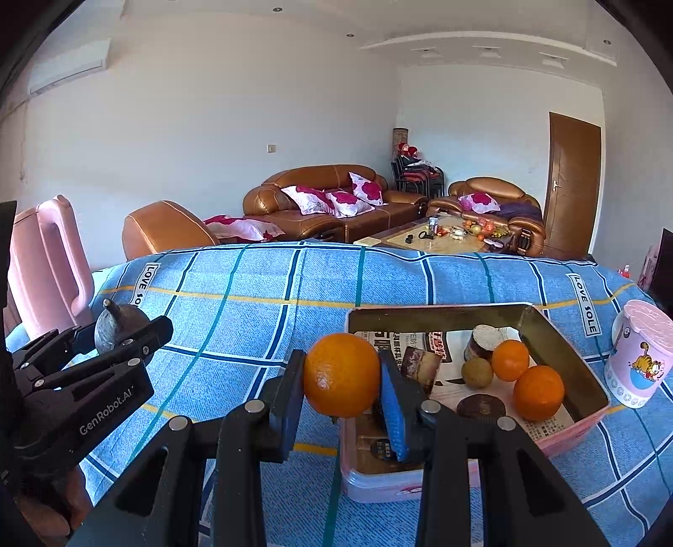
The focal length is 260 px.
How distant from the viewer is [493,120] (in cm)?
274.5

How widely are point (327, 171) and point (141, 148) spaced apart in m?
1.971

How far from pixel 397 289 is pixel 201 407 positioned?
22.5cm

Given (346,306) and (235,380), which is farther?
(346,306)

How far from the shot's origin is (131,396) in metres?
0.076

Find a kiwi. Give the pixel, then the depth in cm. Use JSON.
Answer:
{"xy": [476, 373], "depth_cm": 18.0}

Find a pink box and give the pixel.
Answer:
[568, 429]

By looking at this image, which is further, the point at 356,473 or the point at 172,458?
the point at 356,473

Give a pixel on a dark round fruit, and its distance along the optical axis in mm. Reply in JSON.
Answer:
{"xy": [480, 406], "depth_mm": 146}

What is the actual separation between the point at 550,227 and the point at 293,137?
3786 millimetres

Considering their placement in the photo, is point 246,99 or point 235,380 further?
point 246,99

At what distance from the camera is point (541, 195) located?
2746mm

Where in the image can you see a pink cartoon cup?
(639, 354)

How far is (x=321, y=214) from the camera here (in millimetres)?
2069

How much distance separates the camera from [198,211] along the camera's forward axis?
2008 millimetres

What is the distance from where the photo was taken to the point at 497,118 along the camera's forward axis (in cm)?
269.0

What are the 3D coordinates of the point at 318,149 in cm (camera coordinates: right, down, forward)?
(-24.8, -168.6, 277.4)

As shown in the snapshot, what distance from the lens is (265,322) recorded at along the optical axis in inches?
10.58

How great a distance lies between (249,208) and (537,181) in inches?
152.74

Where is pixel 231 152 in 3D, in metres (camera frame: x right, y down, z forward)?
(-1.016, -1.297, 2.037)

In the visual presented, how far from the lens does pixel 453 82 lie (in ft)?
9.216
